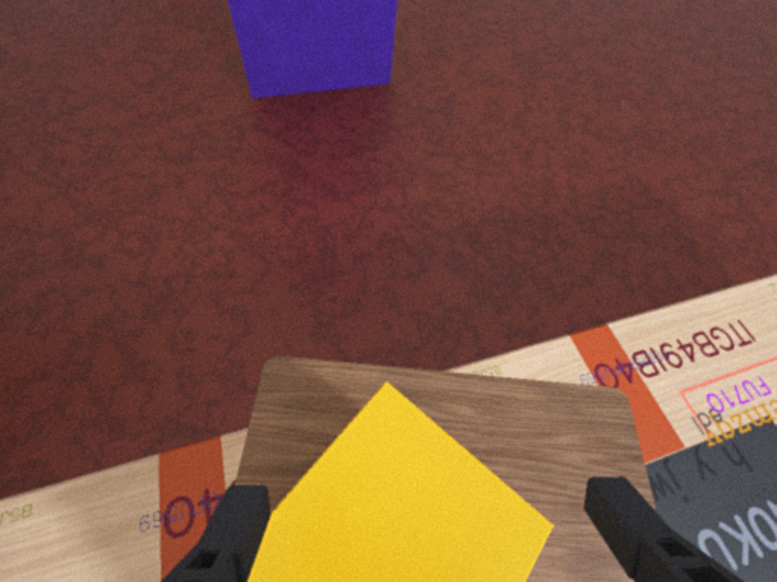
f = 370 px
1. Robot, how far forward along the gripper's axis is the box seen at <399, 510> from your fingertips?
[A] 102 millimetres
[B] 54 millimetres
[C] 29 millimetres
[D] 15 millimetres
[B]
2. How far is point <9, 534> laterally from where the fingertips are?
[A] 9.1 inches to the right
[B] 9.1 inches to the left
[B]
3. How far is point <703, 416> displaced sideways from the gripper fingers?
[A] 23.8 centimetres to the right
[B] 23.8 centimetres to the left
[A]
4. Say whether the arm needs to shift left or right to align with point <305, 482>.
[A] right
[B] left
[B]
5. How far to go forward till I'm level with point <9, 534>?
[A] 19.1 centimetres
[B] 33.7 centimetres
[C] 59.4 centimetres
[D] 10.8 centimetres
[D]
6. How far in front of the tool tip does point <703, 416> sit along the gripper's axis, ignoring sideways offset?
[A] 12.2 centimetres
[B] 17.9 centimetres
[B]
